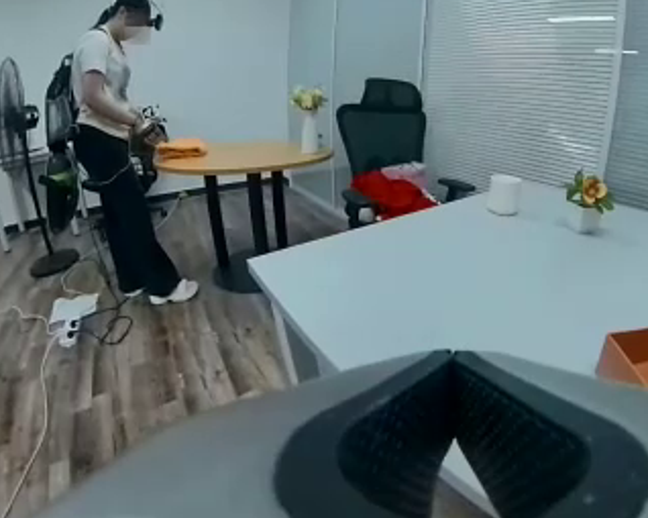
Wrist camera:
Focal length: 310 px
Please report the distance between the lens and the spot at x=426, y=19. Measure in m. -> About 1.301 m
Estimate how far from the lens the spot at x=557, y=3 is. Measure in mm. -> About 690 mm
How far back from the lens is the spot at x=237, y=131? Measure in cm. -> About 323.8 cm
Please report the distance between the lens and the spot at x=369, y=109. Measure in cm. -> About 141.0 cm
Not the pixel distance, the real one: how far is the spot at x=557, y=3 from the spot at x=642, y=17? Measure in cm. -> About 36.1 cm
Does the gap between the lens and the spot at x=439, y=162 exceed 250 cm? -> No
